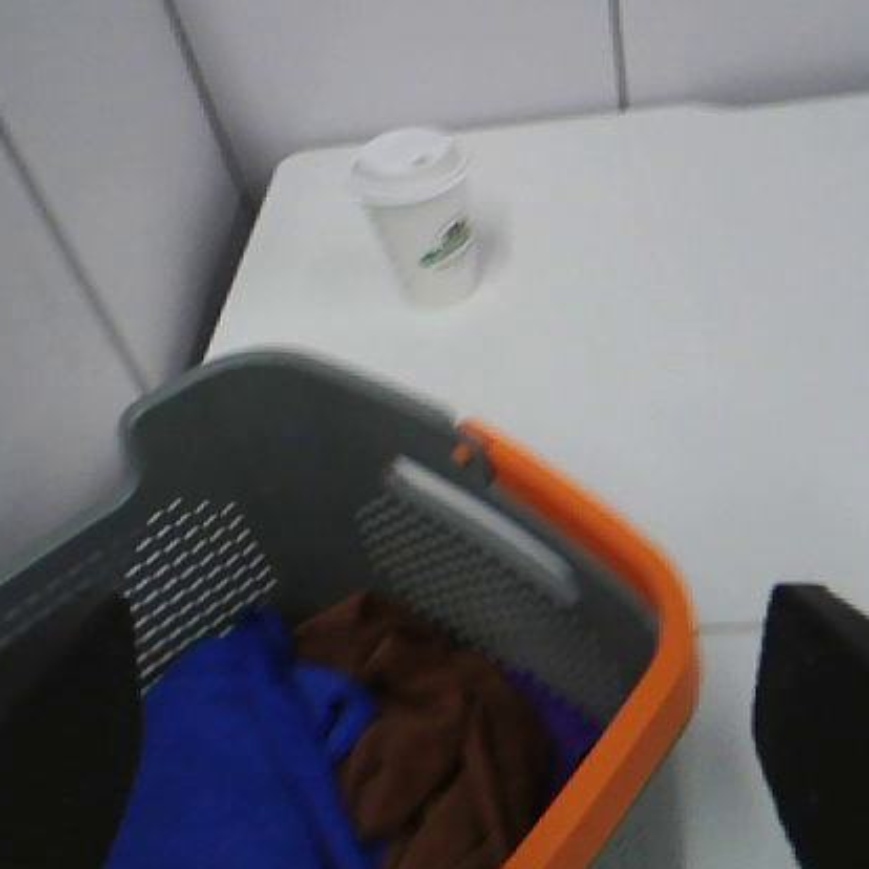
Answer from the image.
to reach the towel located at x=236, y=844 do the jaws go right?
no
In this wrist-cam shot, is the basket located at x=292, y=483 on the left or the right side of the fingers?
left
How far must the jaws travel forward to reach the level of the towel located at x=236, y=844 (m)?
about 0.218 m
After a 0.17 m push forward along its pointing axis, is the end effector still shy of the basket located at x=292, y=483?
yes
